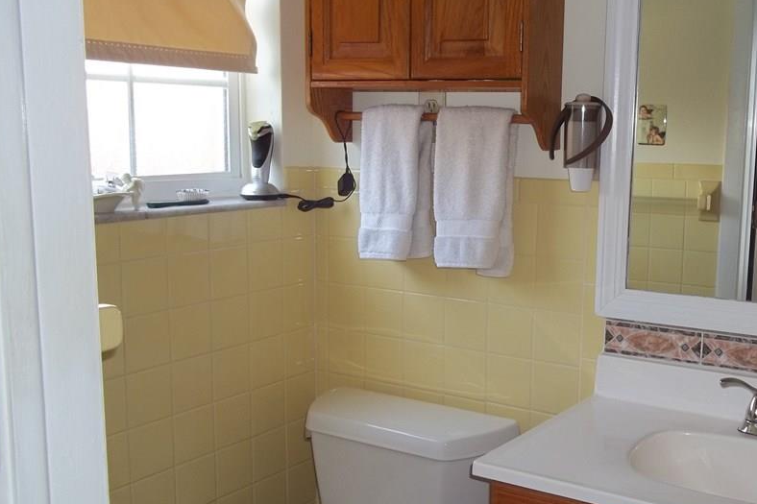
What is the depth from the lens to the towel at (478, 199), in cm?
186.0
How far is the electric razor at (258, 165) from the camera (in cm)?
201.6
